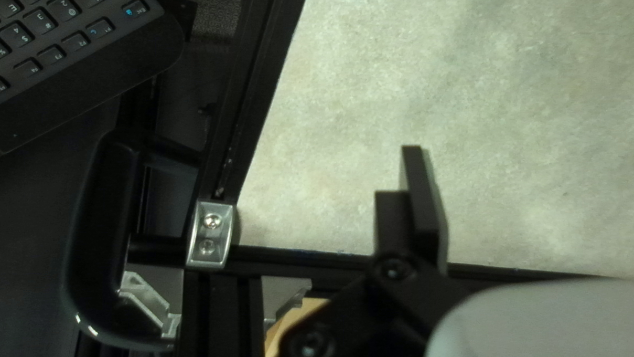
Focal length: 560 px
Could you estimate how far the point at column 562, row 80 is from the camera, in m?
0.265 metres
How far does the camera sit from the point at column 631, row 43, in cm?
25.5 centimetres
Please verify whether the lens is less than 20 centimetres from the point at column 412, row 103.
no
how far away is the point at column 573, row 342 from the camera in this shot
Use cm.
7.1 centimetres
